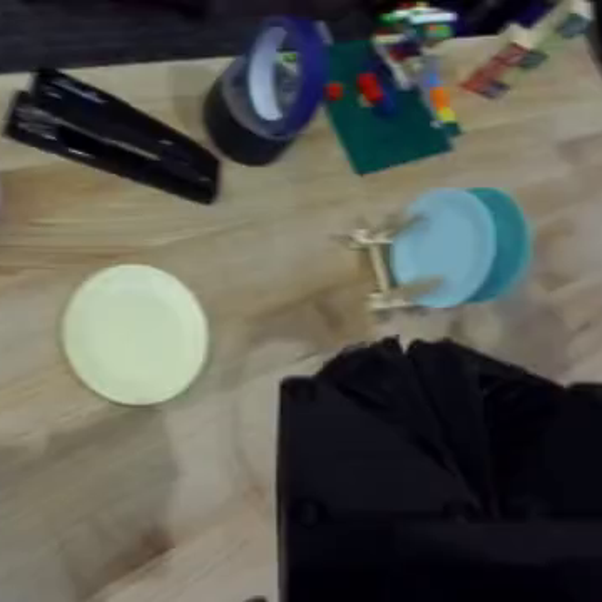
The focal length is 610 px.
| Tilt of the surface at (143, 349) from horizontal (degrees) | 0 |
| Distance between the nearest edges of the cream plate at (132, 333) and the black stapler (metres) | 0.077 |
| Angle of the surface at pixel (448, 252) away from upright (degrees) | 8 |
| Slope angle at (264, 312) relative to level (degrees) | 0 |
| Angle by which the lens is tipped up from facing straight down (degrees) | 36 |
